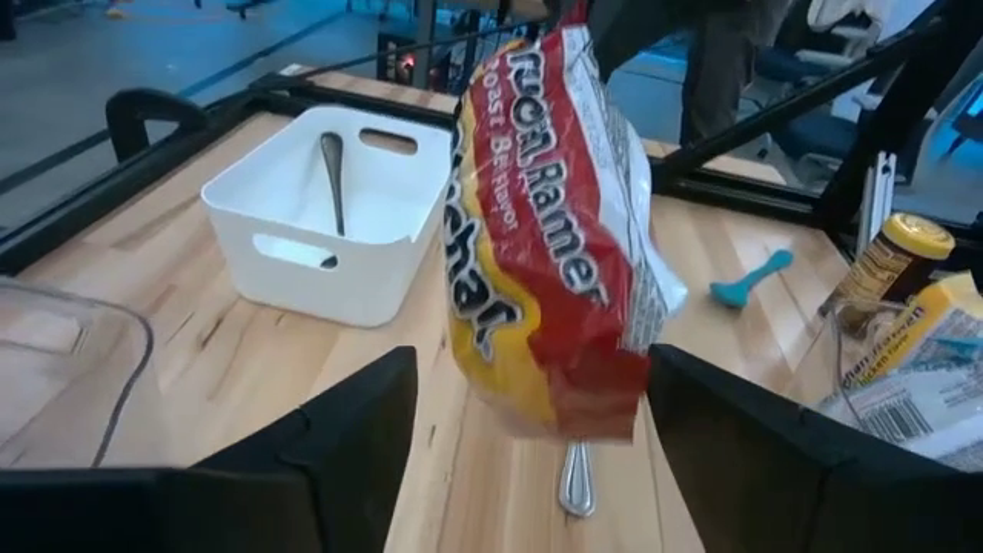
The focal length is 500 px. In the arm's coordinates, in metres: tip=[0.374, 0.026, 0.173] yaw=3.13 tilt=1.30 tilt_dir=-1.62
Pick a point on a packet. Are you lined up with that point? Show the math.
Packet: pixel (552, 232)
Spot straight below the gripper: (540, 368)
Error right in the image ~ -0.002 m
Error up in the image ~ 0.013 m
Image right, in the arm's axes = (cos(yaw), sin(yaw)) = (cos(3.13), sin(3.13)) = (-1.000, 0.012)
Image up, in the arm's axes = (-sin(yaw), cos(yaw)) = (-0.012, -1.000)
Move = error right * image right + error up * image up = -0.002 * (-1.000, 0.012) + 0.013 * (-0.012, -1.000) = (0.002, -0.013) m
Target = tip + move = (0.374, 0.026) + (0.002, -0.013) = (0.376, 0.013) m
Distance to move = sqrt(0.002**2 + (-0.013)**2) = 0.013 m
Lined up (within 0.02 m)? 0.013 < 0.02, so yes
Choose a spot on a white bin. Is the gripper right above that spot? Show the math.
White bin: pixel (332, 215)
Spot straight below the gripper: (540, 368)
Error right in the image ~ -0.139 m
Error up in the image ~ 0.325 m
Image right, in the arm's axes = (cos(yaw), sin(yaw)) = (cos(3.13), sin(3.13)) = (-1.000, 0.012)
Image up, in the arm's axes = (-sin(yaw), cos(yaw)) = (-0.012, -1.000)
Move = error right * image right + error up * image up = -0.139 * (-1.000, 0.012) + 0.325 * (-0.012, -1.000) = (0.135, -0.327) m
Target = tip + move = (0.374, 0.026) + (0.135, -0.327) = (0.509, -0.301) m
Distance to move = sqrt(0.135**2 + (-0.327)**2) = 0.354 m
Lined up (within 0.02 m)? 0.354 >= 0.02, so no
